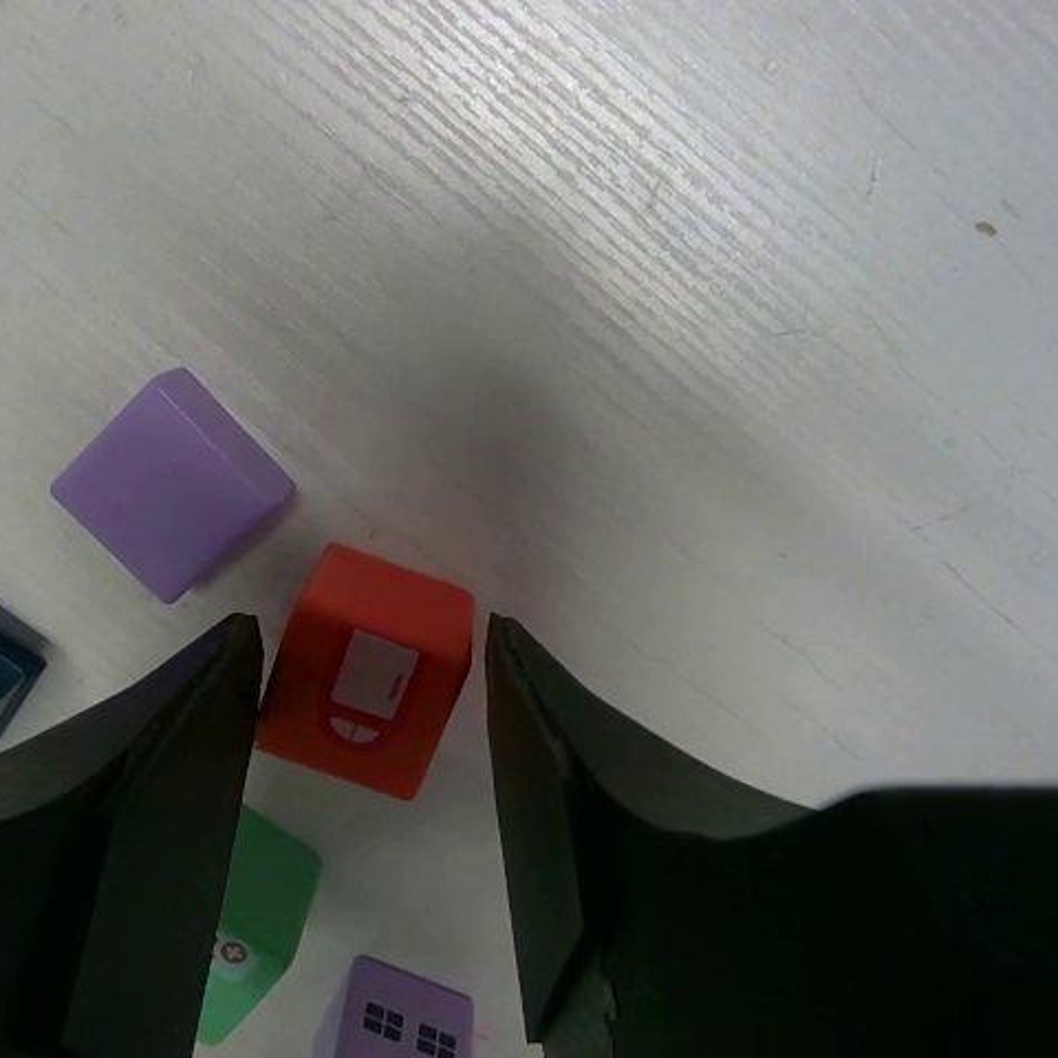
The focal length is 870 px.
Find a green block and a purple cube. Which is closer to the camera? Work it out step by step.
Green block: at (272, 880), depth ≈ 17.2 cm
Purple cube: at (175, 483), depth ≈ 14.8 cm
Depths: 14.8 < 17.2
Closer to the camera: purple cube
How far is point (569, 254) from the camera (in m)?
0.143
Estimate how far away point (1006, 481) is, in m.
0.148
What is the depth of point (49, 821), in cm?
6.4
